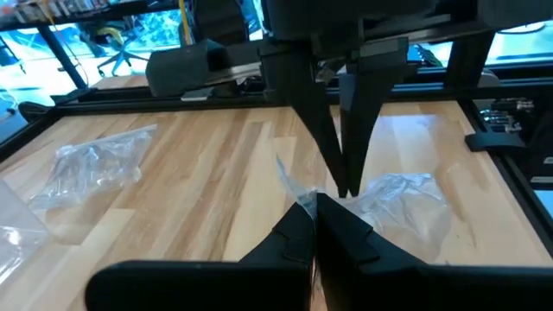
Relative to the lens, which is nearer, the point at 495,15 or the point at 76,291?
the point at 495,15

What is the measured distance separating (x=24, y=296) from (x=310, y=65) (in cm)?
34.4

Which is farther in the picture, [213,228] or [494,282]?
[213,228]

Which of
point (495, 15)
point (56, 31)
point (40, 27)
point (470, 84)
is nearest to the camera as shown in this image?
point (495, 15)

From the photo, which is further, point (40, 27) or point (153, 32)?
point (153, 32)

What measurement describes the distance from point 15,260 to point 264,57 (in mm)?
367

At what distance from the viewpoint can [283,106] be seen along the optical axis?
1.536ft

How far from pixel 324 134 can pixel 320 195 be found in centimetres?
5.5

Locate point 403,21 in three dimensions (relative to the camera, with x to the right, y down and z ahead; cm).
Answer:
(5.8, -6.4, 12.9)

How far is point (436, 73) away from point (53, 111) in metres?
0.712

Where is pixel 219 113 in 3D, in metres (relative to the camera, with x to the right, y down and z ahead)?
(-0.102, -0.077, 0.481)

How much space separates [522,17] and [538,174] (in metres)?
0.479

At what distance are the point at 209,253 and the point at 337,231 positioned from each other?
0.233 metres

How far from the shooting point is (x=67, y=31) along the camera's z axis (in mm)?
2730

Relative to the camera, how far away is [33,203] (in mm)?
367

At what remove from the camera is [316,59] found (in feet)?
0.451

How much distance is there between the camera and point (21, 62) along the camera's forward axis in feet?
10.830

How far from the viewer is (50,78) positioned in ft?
10.681

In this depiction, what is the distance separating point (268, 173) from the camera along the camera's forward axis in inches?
13.85

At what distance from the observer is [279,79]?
0.133m

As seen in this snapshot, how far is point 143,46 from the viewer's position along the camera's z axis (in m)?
3.032

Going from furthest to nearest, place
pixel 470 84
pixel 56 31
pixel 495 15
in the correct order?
pixel 56 31 > pixel 470 84 > pixel 495 15

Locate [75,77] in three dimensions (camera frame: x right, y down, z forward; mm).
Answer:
(-1845, -736, 2508)
